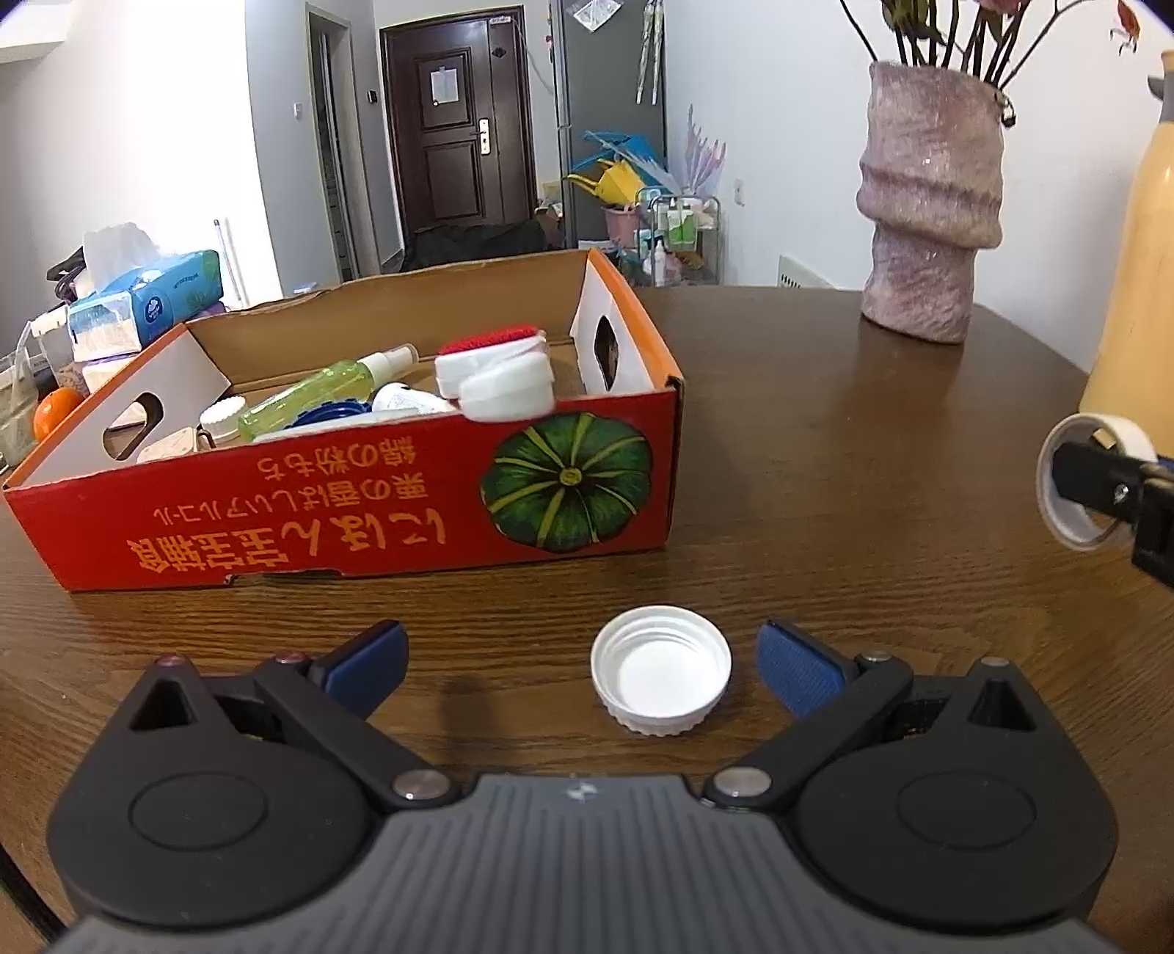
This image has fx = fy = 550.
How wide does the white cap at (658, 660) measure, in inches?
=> 1.6 in
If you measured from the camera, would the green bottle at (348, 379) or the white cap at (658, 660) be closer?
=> The white cap
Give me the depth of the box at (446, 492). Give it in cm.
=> 18.6 cm
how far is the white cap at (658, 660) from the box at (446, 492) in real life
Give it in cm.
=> 9.1 cm
